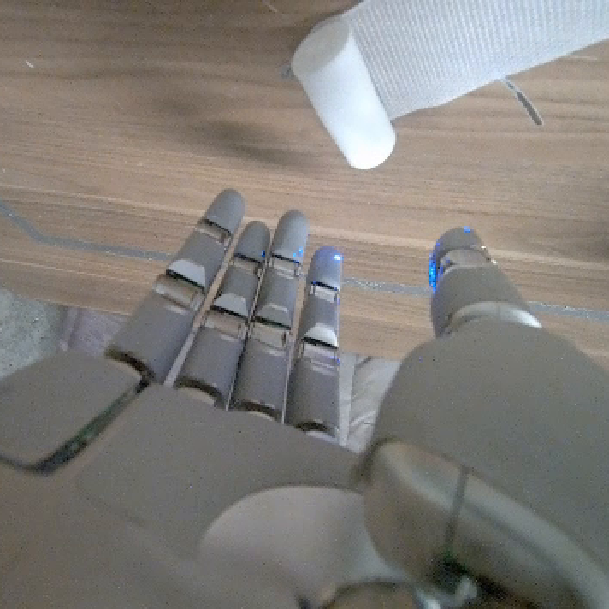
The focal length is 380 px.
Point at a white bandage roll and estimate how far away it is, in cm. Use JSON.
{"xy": [331, 70], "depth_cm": 13.9}
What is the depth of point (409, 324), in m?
0.425
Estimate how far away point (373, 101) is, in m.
0.154
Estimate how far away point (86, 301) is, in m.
0.584
